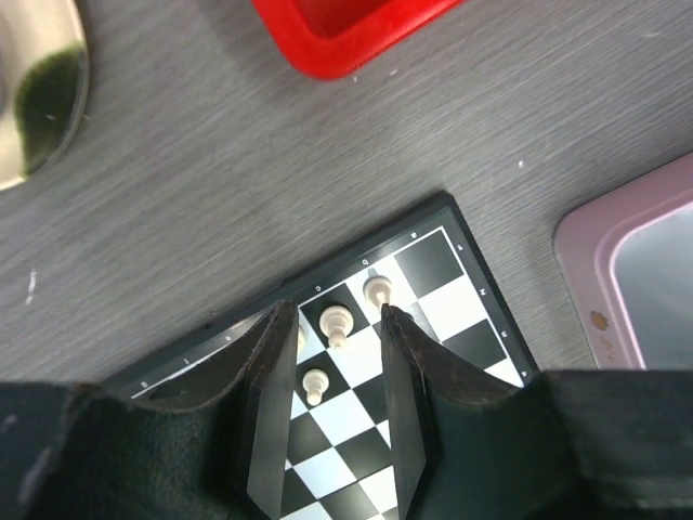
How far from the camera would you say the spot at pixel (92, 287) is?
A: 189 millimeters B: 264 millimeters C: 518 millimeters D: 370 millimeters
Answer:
B
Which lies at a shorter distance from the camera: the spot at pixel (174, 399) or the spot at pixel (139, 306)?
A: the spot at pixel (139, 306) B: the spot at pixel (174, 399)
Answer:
B
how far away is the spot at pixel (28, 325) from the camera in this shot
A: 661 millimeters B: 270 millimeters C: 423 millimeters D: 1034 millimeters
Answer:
B
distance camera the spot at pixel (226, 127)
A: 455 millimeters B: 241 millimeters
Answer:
B
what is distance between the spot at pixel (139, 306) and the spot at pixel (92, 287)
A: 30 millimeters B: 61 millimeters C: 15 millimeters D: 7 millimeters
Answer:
A
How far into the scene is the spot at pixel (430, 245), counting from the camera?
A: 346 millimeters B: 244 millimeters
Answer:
B
